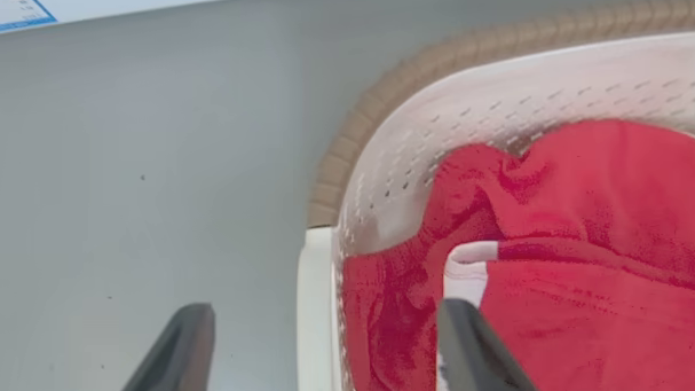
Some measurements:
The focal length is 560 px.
Between pixel (528,221) and pixel (33,80), the one lying at greater depth is pixel (33,80).
Pixel (546,219) and pixel (195,208) are 8.3 in apart.
From the lens, pixel (191,139) is about 13.9 in away.
Between pixel (195,208) and pixel (512,180), the one closer to the camera is pixel (512,180).
Pixel (4,204) appears at a camera distance of 13.8 in.
Measured from the camera, pixel (546,219) is 9.6 in away.
The straight-line distance between pixel (33,80) and pixel (4,204) is 3.2 in.
